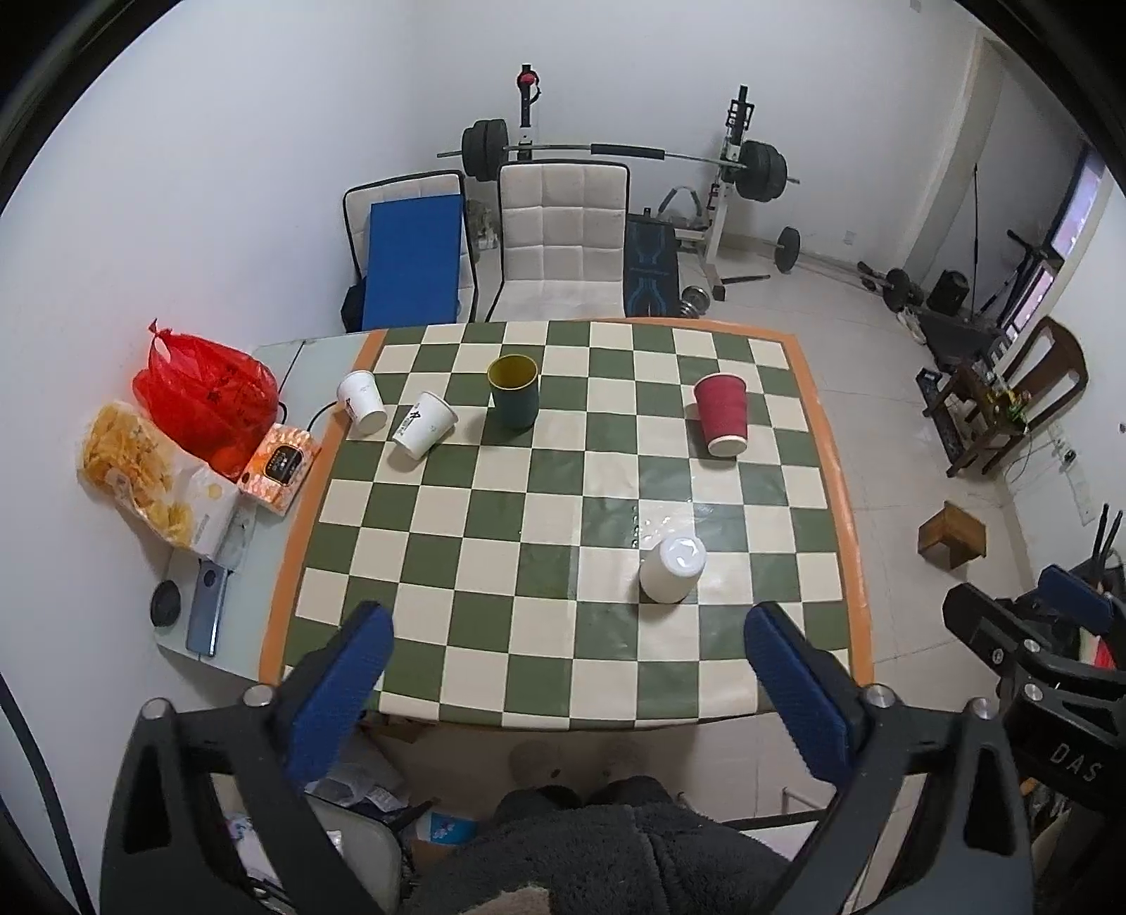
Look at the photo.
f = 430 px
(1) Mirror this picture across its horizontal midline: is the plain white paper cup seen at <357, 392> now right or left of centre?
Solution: Left.
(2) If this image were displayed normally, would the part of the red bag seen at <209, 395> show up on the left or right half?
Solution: Left.
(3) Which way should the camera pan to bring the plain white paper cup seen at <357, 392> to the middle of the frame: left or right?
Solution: Left.
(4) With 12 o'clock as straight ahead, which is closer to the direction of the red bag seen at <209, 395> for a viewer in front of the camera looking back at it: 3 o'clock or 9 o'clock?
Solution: 3 o'clock.
